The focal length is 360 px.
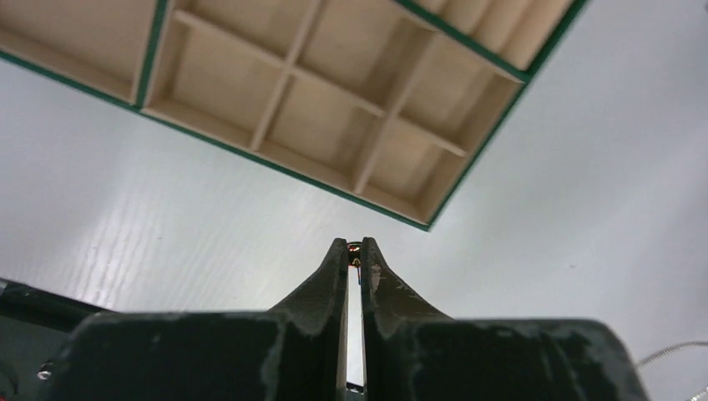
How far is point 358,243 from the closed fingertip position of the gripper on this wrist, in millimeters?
14

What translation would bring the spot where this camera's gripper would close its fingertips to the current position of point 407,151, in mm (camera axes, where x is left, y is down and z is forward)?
(-27, -45, 38)

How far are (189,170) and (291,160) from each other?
0.187ft

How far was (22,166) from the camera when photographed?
174 mm

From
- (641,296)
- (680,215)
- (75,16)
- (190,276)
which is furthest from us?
(641,296)

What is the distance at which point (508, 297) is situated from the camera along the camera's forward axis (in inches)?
10.22

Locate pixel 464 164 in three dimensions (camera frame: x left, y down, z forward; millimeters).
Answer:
(-52, -18, 178)

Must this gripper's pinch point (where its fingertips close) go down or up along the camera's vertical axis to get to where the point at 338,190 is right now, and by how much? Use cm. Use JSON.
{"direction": "up", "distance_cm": 2.4}

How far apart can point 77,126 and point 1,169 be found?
0.149 ft

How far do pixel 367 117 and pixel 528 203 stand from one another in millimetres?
118

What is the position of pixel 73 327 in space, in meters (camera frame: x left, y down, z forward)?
(0.178, 0.079, 0.222)

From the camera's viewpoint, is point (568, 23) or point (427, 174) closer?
point (568, 23)

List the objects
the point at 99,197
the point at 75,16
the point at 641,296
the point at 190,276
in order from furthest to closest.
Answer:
the point at 641,296, the point at 190,276, the point at 99,197, the point at 75,16

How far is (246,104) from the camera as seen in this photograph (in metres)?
0.168

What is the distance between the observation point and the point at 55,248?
0.648 ft

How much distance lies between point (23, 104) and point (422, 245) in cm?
21.4

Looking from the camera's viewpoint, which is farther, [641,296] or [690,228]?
[641,296]

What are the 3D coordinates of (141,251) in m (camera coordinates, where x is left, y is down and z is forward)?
(0.125, 0.028, 0.205)

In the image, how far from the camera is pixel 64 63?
144 mm

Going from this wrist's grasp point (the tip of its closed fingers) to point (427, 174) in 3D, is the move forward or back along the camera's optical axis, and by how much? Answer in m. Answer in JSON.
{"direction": "forward", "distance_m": 0.047}

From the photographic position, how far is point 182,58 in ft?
0.504

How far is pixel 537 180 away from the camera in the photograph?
0.214 meters

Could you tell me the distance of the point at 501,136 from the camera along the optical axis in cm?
19.7

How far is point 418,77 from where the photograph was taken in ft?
0.514

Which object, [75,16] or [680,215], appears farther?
[680,215]

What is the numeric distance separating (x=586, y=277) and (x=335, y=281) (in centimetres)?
23.9

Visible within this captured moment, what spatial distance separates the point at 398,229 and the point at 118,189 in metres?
0.154
